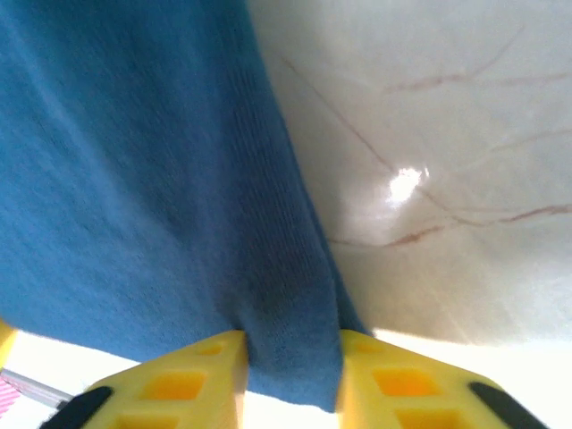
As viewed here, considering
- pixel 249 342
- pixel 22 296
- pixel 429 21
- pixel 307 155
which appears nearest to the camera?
pixel 429 21

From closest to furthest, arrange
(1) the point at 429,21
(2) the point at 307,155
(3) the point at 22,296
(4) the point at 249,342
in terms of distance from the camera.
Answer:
(1) the point at 429,21, (2) the point at 307,155, (4) the point at 249,342, (3) the point at 22,296

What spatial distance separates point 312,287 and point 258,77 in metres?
0.045

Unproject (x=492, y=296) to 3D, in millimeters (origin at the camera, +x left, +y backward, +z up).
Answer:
(-44, -73, -17)

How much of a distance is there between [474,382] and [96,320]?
0.122 meters

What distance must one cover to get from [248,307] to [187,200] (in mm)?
30

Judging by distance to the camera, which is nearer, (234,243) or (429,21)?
(429,21)

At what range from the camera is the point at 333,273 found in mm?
81

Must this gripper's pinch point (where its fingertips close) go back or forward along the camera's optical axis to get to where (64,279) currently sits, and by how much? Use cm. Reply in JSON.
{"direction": "forward", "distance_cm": 2.9}

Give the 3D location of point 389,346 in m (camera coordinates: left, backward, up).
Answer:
(-0.024, -0.078, -0.029)

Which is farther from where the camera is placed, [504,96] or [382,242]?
[382,242]

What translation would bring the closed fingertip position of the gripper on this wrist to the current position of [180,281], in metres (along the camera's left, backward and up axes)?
(0.030, -0.004, 0.017)

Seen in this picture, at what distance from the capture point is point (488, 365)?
0.088m

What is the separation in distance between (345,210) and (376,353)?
31 millimetres

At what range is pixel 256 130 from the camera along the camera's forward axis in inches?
2.55

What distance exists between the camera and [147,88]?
0.226 feet

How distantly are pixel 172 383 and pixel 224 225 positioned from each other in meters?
0.034

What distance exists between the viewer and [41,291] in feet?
0.450

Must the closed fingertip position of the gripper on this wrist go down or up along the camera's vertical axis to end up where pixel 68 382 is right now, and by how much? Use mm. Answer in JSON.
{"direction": "down", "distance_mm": 139}

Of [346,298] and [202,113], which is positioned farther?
[346,298]

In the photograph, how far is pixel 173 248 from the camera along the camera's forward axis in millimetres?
91

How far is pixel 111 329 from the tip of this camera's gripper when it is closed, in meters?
0.073

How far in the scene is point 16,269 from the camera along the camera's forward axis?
136mm

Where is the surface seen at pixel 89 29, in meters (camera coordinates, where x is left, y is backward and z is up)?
(0.036, -0.066, 0.035)

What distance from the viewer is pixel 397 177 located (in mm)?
64

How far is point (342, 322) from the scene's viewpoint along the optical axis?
0.088 meters

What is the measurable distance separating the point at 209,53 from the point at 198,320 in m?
0.073
